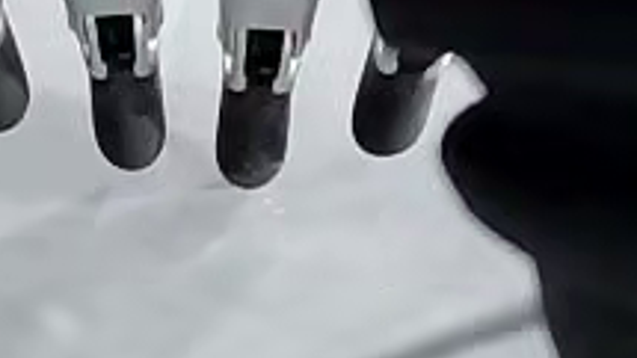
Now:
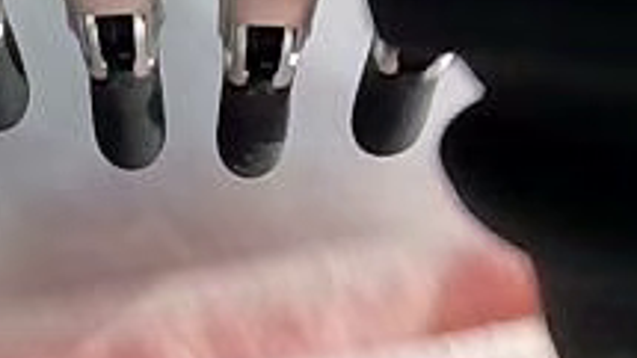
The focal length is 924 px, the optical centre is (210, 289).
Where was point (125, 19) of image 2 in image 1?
on the gripper
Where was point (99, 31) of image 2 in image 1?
on the gripper
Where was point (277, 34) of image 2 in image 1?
on the gripper
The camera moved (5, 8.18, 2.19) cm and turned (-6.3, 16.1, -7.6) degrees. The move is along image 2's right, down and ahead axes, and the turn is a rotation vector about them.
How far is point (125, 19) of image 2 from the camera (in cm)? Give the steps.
Same point in image 1: it moves with the camera, so can't triangulate
Depth ≈ 16.9 cm
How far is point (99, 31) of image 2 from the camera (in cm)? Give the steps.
Same point in image 1: it moves with the camera, so can't triangulate
Depth ≈ 17.1 cm
